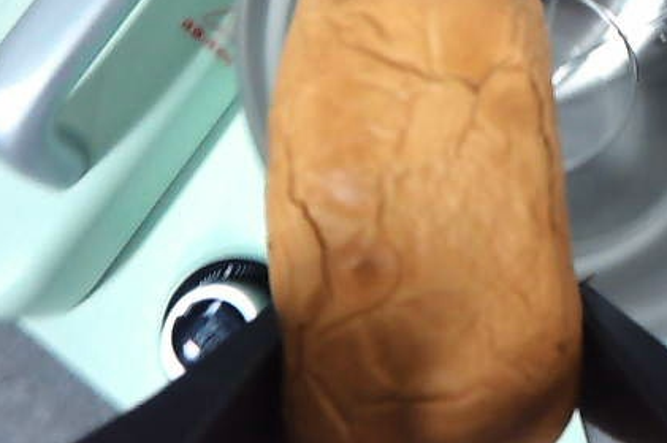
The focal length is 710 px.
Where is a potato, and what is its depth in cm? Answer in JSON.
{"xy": [422, 222], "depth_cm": 9.8}
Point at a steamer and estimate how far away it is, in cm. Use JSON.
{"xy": [659, 32], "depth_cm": 22.4}
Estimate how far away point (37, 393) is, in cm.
30.5
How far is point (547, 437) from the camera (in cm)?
9.8
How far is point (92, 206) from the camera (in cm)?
22.9
